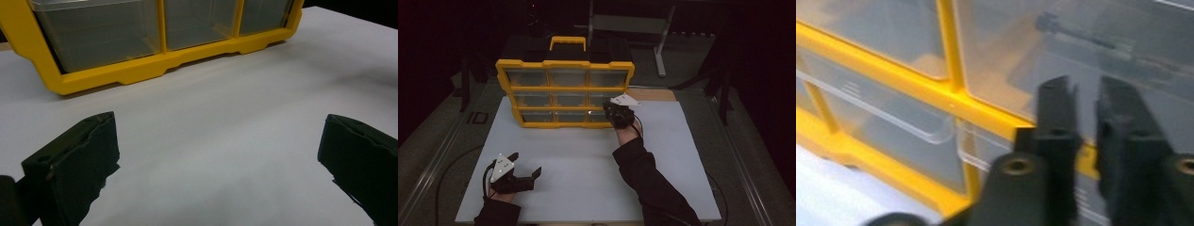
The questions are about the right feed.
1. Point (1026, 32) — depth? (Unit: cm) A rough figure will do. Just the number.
10
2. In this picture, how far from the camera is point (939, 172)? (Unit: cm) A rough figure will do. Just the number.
23
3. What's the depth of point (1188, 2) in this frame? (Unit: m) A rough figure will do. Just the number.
0.07
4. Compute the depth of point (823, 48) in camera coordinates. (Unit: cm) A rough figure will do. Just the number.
19
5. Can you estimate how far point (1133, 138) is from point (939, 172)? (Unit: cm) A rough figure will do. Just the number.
17
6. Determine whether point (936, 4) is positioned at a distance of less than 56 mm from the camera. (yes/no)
no
